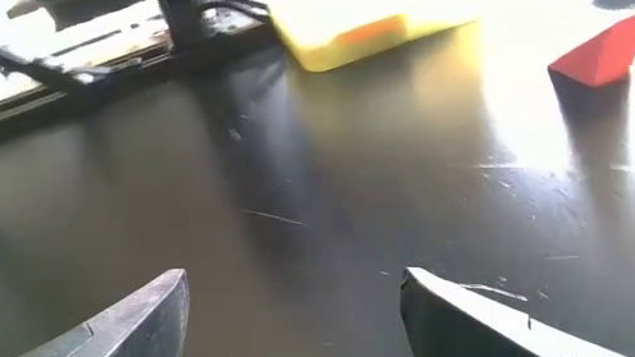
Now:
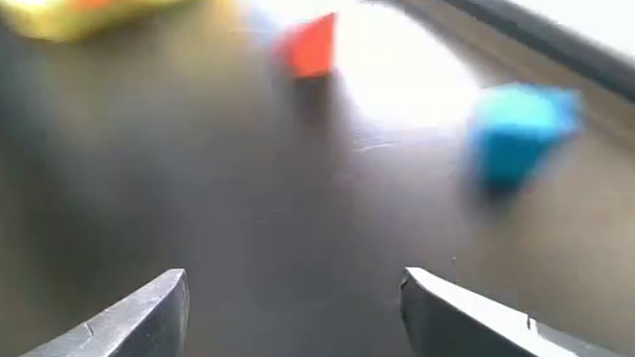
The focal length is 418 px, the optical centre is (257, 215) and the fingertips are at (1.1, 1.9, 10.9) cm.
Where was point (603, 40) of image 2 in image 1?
out of view
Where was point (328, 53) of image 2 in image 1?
[631, 56]
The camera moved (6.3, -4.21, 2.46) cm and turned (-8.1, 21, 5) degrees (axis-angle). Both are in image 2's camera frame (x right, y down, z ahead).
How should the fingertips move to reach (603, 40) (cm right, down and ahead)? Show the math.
In image 1: out of view, so can't triangulate
Depth ≈ 23.0 cm
Right of the camera ≈ 19.3 cm
Down from the camera ≈ -9.8 cm
From the fingertips = (right, down, depth) − fingertips = (19.3, -9.8, 23.0) − (1.1, 1.9, 10.9) = (18.2, -11.7, 12.1) cm
Between the fingers? no
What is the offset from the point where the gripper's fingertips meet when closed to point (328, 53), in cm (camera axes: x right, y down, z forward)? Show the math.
In image 1: (631, 56)
Lens distortion: small
Without the rotation = (631, 56) rotated by (8.1, -21, -5) degrees = (415, 4)
Disparity in x = 415 − 328 = 87 px
Pixels from centre = 415 − 257 = 158 px
Depth = (focal length × move right − pixels from centre × move ahead) / disparity = (418 × 6.3 − 158 × 2.46) / 87 = (2633.4 − 388.68) / 87 = 2244.72 / 87 = 25.8 cm
Right of the camera = (x − centre x) × depth / focal length = (328 − 257) × 25.8 / 418 = 4.4 cm
Down from the camera = (y − centre y) × depth / focal length = (53 − 215) × 25.8 / 418 = -10.0 cm
From the fingertips = (right, down, depth) − fingertips = (4.4, -10.0, 25.8) − (1.1, 1.9, 10.9) = (3.3, -11.9, 14.9) cm
Between the fingers? no
